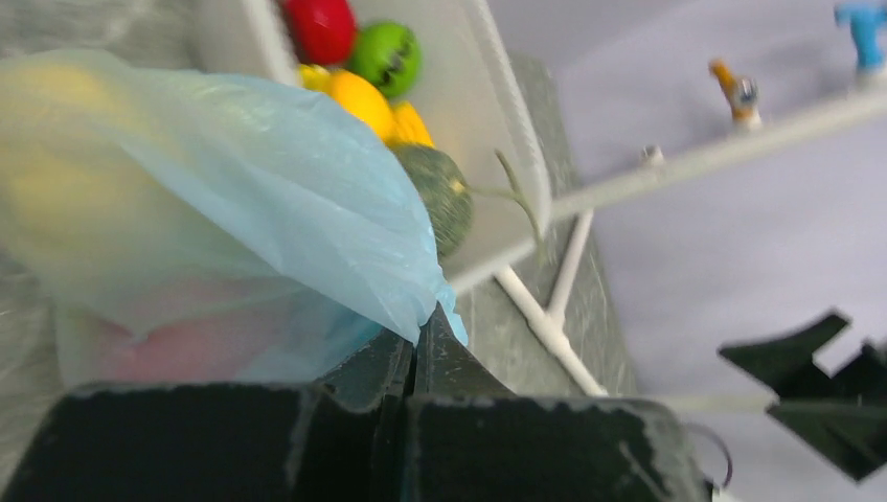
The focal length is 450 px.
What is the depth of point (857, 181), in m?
0.670
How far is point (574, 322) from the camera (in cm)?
76.4
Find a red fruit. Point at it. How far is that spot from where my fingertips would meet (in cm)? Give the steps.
Where the fingertips would meet: at (423, 307), depth ≈ 14.9 cm
Red fruit: at (321, 21), depth ≈ 41.7 cm
Forward = object depth - fingertip depth = 41.7 - 14.9 = 26.8 cm
Right of the fingertips ≈ -10.6 cm
Down from the fingertips ≈ -23.4 cm
Distance = √(forward² + right² + down²) = √(26.8² + (-10.6)² + (-23.4)²) = 37.1 cm
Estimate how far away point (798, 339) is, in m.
0.439
